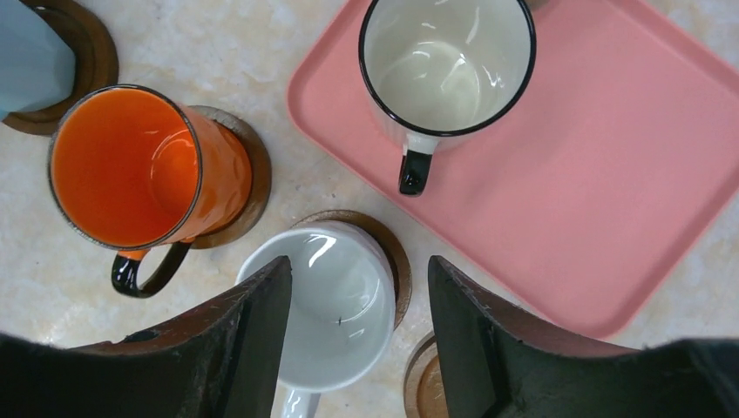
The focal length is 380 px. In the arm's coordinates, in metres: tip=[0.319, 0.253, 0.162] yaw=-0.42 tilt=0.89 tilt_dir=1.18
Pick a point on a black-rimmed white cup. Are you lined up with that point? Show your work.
Black-rimmed white cup: at (444, 64)
Going straight down, the gripper lands at: (365, 251)
Offset right in the image: about 0.056 m
Offset up in the image: about 0.132 m
Image right, in the arm's axes = (cos(yaw), sin(yaw)) = (cos(-0.42), sin(-0.42)) = (0.913, -0.408)
Image up, in the arm's axes = (-sin(yaw), cos(yaw)) = (0.408, 0.913)
Move = offset right * image right + offset up * image up = 0.056 * (0.913, -0.408) + 0.132 * (0.408, 0.913) = (0.105, 0.098) m
New position = tip + move = (0.319, 0.253) + (0.105, 0.098) = (0.424, 0.351) m
Length of the move = sqrt(0.105^2 + 0.098^2) = 0.144 m
Lined up (within 0.02 m)? 0.144 >= 0.02, so no
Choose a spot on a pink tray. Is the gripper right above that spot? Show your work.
Pink tray: at (610, 174)
Going straight down, the gripper lands at: (365, 251)
Offset right in the image: about 0.180 m
Offset up in the image: about 0.052 m
Image right, in the arm's axes = (cos(yaw), sin(yaw)) = (cos(-0.42), sin(-0.42)) = (0.913, -0.408)
Image up, in the arm's axes = (-sin(yaw), cos(yaw)) = (0.408, 0.913)
Move = offset right * image right + offset up * image up = 0.180 * (0.913, -0.408) + 0.052 * (0.408, 0.913) = (0.186, -0.026) m
New position = tip + move = (0.319, 0.253) + (0.186, -0.026) = (0.505, 0.227) m
Length of the move = sqrt(0.186^2 + (-0.026)^2) = 0.188 m
Lined up (within 0.02 m)? 0.188 >= 0.02, so no
